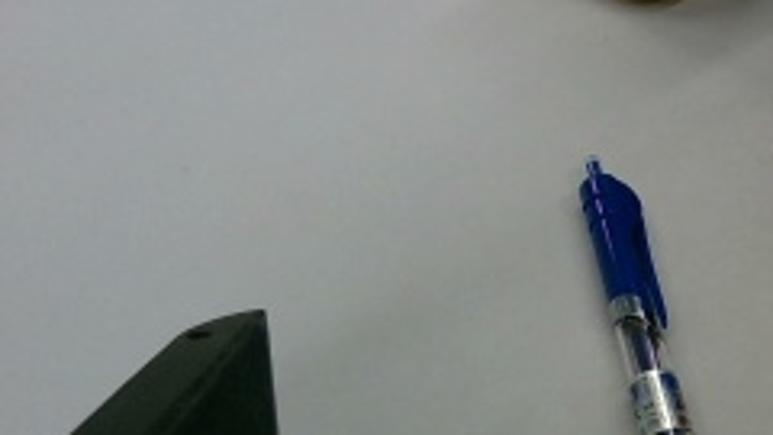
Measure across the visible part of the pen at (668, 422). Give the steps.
Real size ≈ 1.1 cm
Endpoints: (638, 431), (688, 418)
Size in pixels = √((688 − 638)² + (431 − 418)²) = 52 px
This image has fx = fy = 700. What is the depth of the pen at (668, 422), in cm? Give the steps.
Depth = focal length × real size / size in pixels = 700 × 1.1 / 52 = 14.8 cm
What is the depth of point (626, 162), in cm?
22.2
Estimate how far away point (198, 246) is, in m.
0.21
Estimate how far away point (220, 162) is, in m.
0.23
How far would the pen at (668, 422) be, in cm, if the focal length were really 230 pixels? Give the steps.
Depth = focal length × real size / size in pixels = 230 × 1.1 / 52 = 4.9 cm
